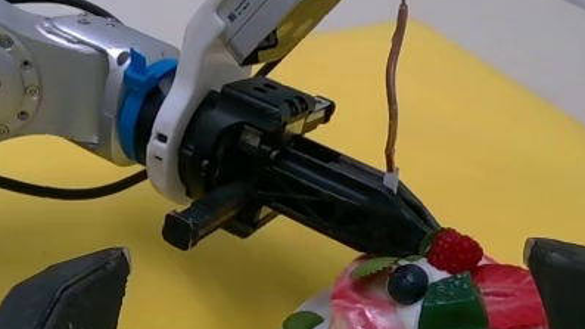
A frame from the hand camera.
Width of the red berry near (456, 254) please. 0.018 meters
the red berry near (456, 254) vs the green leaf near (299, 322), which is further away The green leaf
